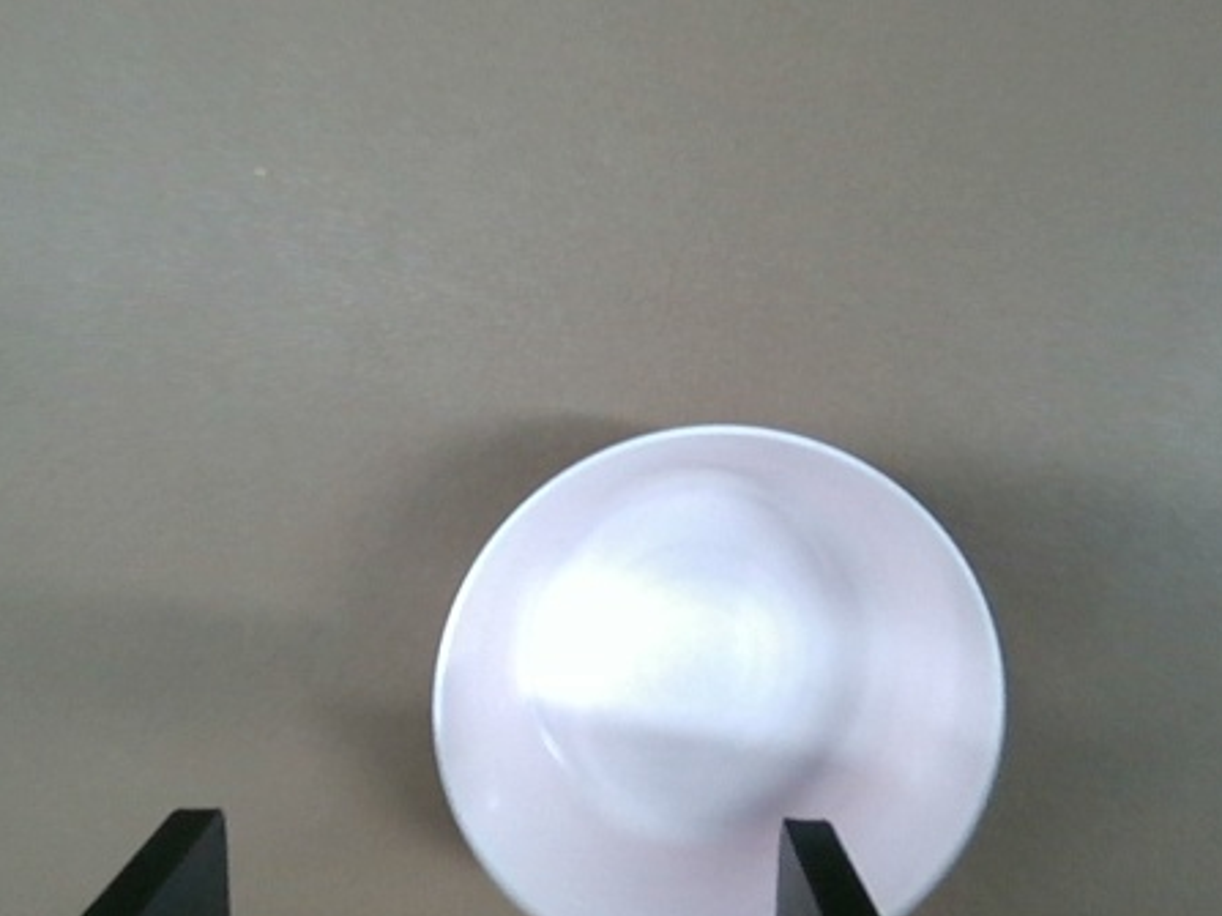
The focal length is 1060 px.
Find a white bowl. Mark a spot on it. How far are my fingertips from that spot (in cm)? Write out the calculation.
Where the fingertips would meet: at (502, 890), depth ≈ 16.4 cm
White bowl: at (720, 635), depth ≈ 25.8 cm
Ahead = object depth - fingertip depth = 25.8 - 16.4 = 9.4 cm
Right of the fingertips ≈ 4.7 cm
Down from the fingertips ≈ -2.7 cm
Straight-line distance = sqrt(ahead^2 + right^2 + down^2) = sqrt(9.4^2 + 4.7^2 + (-2.7)^2) = 10.9 cm
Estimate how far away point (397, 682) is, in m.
0.26
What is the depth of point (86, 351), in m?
0.26
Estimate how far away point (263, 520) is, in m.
0.26
